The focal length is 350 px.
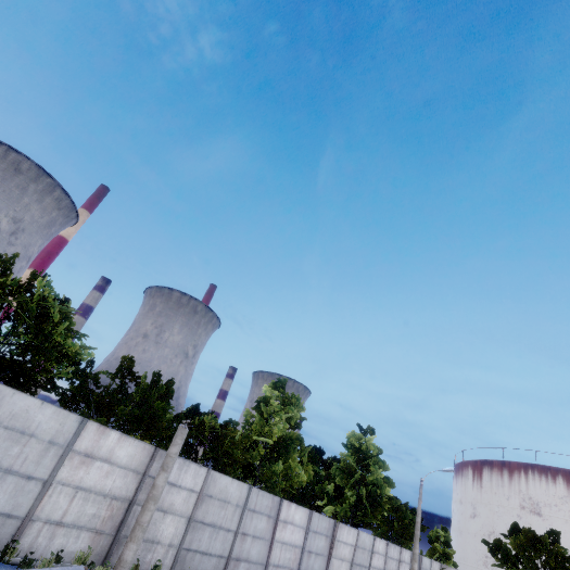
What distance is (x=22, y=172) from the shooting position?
6718cm

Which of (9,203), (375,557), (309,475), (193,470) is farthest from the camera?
(9,203)

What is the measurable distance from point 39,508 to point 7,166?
256 feet

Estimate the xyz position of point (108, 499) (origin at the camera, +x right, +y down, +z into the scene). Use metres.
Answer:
(-5.84, 7.10, 11.27)

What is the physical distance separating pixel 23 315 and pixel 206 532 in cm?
1139

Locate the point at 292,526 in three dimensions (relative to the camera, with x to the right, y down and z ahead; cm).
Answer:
(39, 1289, 1835)

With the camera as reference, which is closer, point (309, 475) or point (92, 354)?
point (92, 354)

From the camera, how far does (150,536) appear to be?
12214 millimetres

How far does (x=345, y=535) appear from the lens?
2174 cm

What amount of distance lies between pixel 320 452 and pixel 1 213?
7112 centimetres

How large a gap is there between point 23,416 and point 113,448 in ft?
10.0

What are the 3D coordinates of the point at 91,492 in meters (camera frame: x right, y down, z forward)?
(-6.18, 6.64, 10.92)

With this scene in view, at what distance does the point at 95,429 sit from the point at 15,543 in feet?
10.6

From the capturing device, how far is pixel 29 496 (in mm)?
9670

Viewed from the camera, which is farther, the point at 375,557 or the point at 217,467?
the point at 375,557

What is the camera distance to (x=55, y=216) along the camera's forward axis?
242ft

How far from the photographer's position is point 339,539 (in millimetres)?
21163

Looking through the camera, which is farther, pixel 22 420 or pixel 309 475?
pixel 309 475

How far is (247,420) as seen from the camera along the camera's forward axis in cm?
2223

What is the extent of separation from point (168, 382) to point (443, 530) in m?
38.2

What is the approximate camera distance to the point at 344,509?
1094 inches

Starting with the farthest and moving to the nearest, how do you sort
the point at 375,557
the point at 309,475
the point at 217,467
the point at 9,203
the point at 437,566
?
the point at 9,203 → the point at 437,566 → the point at 375,557 → the point at 309,475 → the point at 217,467

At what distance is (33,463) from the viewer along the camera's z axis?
982cm
